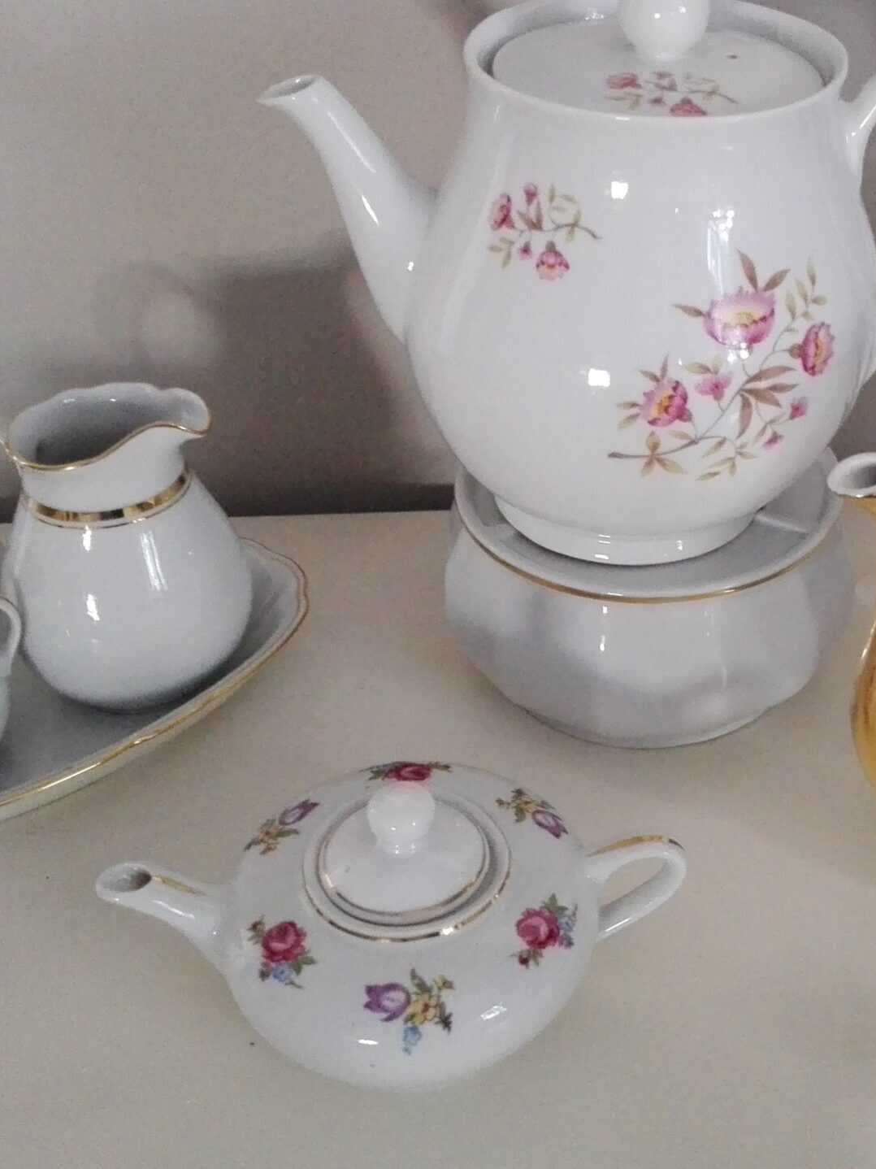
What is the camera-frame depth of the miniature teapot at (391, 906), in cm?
42.0
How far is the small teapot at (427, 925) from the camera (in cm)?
42.0
